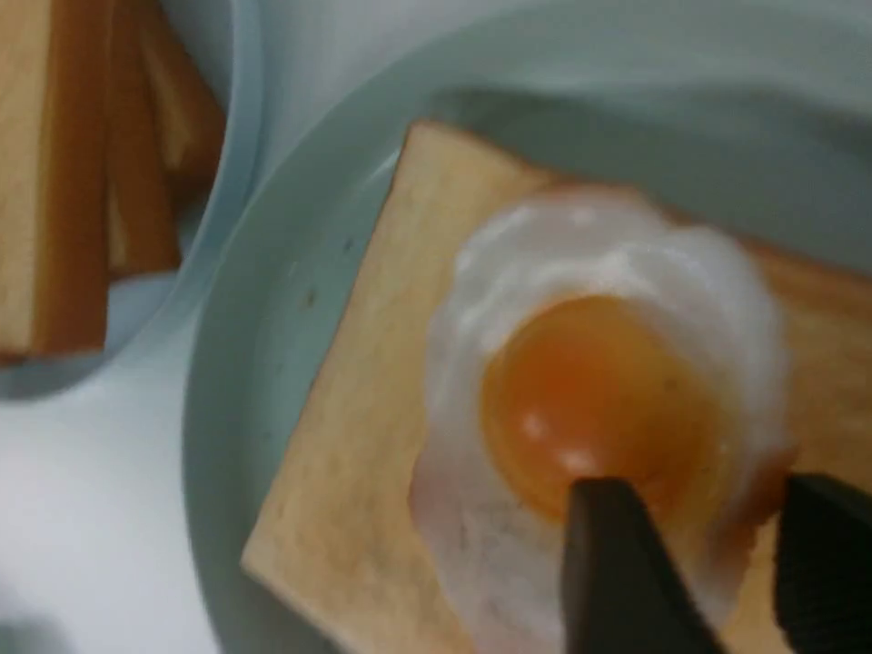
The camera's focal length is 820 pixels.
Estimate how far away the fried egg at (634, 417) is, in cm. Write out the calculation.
Real size ≈ 5.8 cm
Edges: (428, 424), (783, 412)
Size in pixels = √((783 − 428)² + (424 − 412)²) = 355 px
Depth = focal length × real size ÷ size in pixels = 820 × 5.8 ÷ 355 = 13.4 cm
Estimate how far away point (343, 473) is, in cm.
17.7
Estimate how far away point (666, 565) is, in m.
0.09
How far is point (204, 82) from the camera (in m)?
0.21
